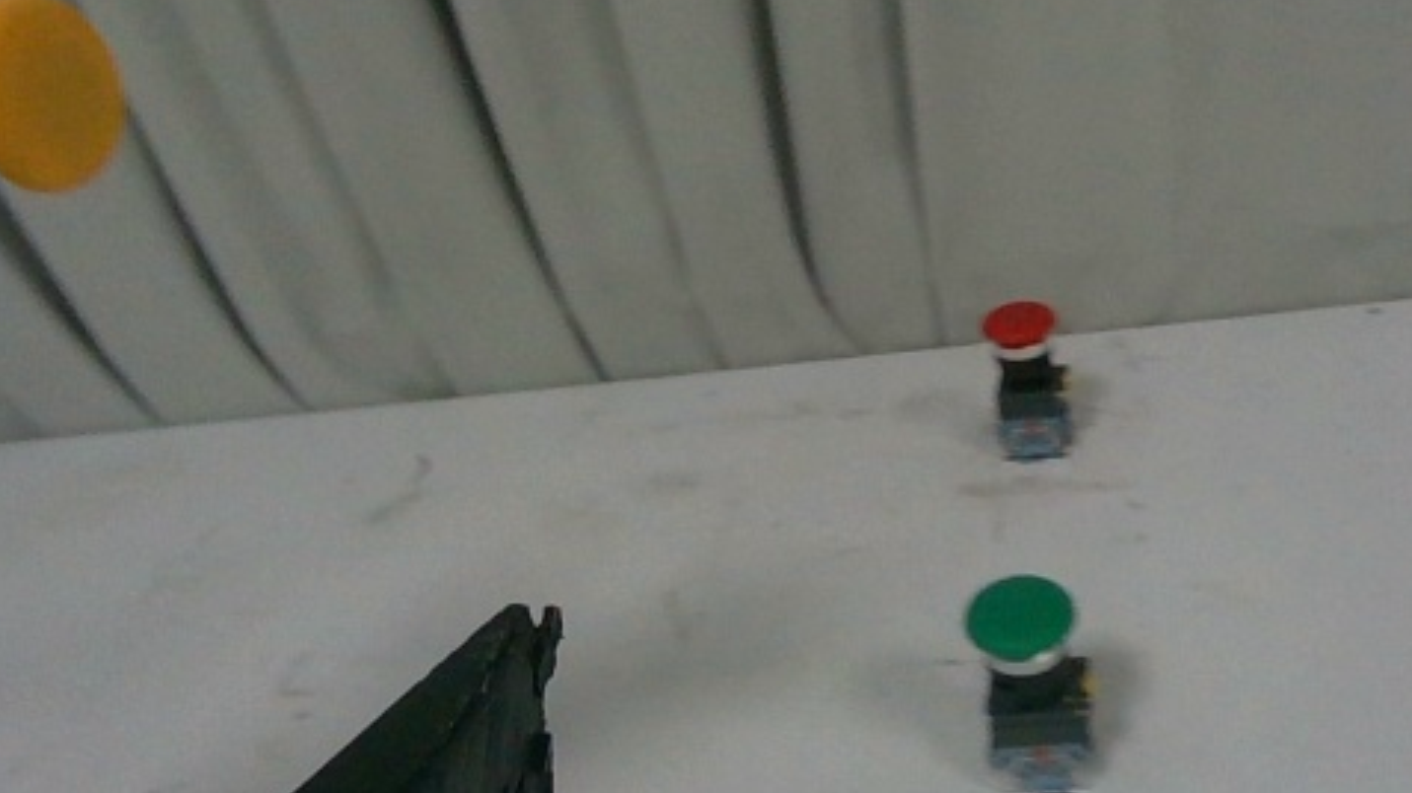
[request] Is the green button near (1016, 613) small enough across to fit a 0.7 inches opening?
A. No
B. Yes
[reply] A
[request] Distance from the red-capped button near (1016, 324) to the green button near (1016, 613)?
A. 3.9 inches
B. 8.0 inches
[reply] B
